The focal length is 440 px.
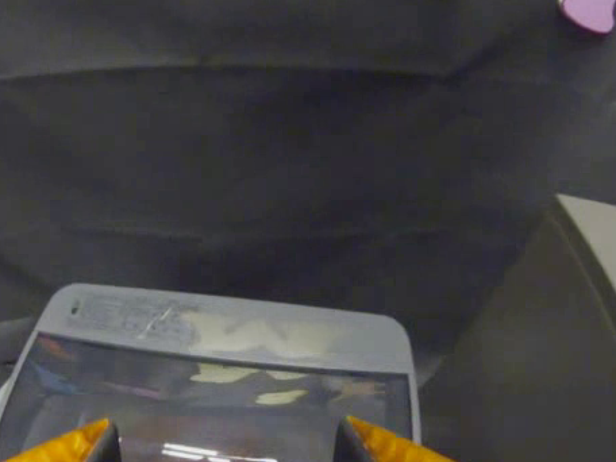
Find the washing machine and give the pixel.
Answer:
(210, 443)

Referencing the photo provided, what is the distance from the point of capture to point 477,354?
340 mm

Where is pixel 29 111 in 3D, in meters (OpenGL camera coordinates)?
(-0.371, 0.198, -0.486)

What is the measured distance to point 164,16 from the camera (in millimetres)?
426

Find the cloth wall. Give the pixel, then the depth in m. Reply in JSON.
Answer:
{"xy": [223, 146], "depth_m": 0.576}

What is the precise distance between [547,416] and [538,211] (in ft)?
1.911

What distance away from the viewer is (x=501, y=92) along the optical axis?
1.790 feet

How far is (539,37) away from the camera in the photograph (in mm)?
476

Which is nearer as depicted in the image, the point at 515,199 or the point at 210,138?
the point at 210,138

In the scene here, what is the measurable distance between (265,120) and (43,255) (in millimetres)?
502

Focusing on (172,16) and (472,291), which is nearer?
(172,16)

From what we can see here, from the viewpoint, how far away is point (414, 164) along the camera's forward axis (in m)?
0.629

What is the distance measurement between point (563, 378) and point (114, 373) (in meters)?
0.351

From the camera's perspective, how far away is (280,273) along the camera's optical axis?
2.589 feet

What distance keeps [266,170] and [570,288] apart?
459mm

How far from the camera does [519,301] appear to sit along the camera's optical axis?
0.983 ft

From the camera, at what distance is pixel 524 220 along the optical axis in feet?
2.401

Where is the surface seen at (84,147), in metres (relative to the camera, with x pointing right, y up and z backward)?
(-0.309, 0.140, -0.546)

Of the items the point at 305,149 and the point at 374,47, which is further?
the point at 305,149
